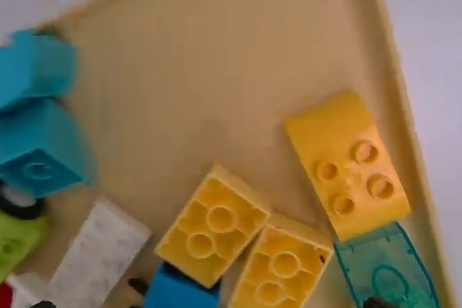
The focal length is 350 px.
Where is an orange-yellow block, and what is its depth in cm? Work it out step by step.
Position in the image: (348, 163)
Endpoints: (320, 104), (375, 228)
Apparent size = √((375 - 320)² + (228 - 104)²) = 136 px
Physical size ≈ 6.0 cm
Depth = focal length × physical size / apparent size = 350 × 6.0 / 136 = 15.4 cm
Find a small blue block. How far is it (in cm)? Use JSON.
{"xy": [184, 298], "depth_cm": 16.2}
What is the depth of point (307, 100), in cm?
15.8
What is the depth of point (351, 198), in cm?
14.3
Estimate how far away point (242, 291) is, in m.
0.17
